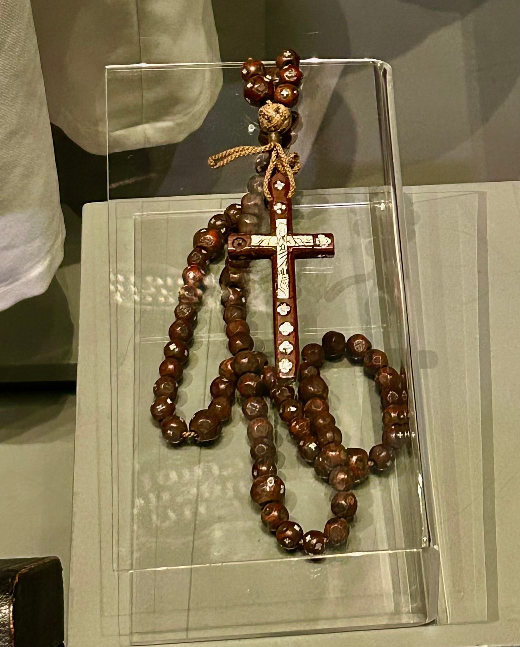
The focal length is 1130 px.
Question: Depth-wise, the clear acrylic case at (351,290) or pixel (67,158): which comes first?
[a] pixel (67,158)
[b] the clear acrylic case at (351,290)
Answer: [b]

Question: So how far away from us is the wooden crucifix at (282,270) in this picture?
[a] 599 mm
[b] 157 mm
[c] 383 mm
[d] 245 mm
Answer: [a]

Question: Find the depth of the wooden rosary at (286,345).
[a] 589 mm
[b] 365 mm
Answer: [a]

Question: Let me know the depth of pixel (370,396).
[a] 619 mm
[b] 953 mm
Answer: [a]

